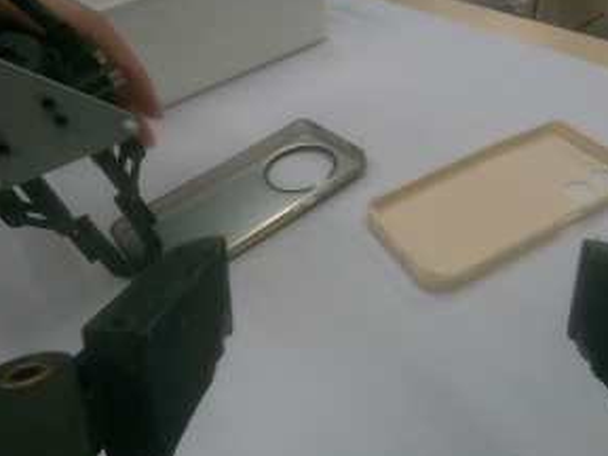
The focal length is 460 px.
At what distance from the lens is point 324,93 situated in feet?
1.355

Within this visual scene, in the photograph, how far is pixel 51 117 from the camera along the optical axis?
218mm

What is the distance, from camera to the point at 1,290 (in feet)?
0.997

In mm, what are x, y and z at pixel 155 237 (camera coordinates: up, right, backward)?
(-6, -88, -287)

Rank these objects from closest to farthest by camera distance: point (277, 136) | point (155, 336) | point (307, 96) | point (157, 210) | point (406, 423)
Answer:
point (155, 336) < point (406, 423) < point (157, 210) < point (277, 136) < point (307, 96)

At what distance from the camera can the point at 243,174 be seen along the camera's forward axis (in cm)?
34.7

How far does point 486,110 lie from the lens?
1.170 feet

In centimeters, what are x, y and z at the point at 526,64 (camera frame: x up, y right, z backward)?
(15.0, 20.4, -39.8)

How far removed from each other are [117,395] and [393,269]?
0.679 feet

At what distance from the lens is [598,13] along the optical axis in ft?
6.255

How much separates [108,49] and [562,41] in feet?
1.454

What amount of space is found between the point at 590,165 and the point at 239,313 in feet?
0.810

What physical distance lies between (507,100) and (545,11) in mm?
1699

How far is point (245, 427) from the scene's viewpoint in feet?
0.696

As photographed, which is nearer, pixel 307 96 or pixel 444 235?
pixel 444 235

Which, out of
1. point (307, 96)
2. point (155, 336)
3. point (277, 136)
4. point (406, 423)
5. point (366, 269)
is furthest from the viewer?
point (307, 96)

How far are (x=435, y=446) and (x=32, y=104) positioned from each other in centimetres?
22.7

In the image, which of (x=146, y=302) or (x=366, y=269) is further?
(x=366, y=269)

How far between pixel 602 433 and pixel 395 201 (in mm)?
170

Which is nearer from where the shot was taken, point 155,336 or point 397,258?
point 155,336

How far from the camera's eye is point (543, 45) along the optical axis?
46.3 cm

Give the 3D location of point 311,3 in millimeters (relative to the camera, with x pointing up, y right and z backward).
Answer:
(224, 8, -459)

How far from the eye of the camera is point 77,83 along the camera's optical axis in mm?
227
